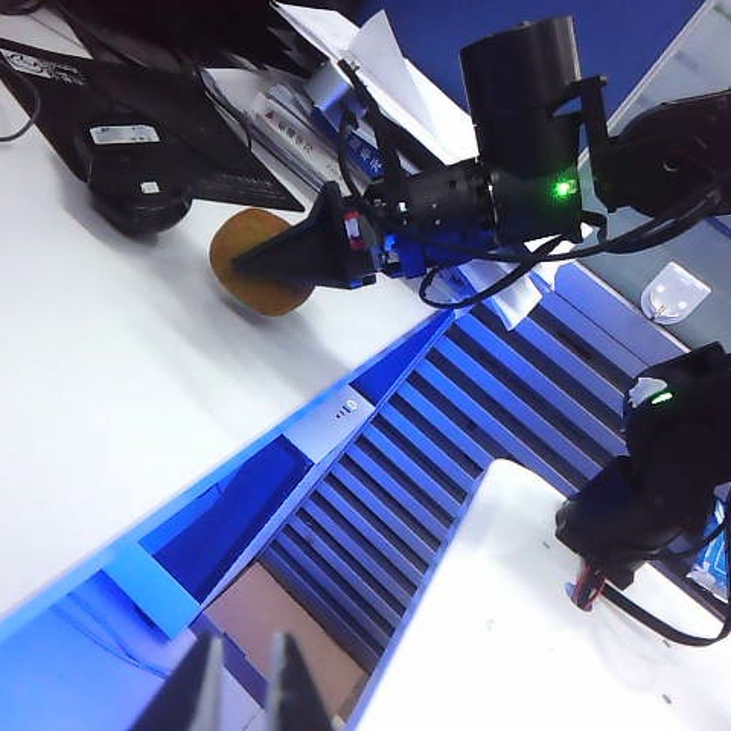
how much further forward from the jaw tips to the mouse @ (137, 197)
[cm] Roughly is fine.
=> Approx. 37 centimeters
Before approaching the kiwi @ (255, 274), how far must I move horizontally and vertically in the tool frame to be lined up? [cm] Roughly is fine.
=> Left 3 centimeters, then down 7 centimeters
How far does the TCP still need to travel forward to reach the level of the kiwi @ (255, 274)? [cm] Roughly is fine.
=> Approx. 32 centimeters
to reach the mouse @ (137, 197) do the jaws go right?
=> No
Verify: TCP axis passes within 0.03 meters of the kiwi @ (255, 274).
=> No
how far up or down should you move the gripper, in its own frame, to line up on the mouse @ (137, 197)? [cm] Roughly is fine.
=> Down 4 centimeters
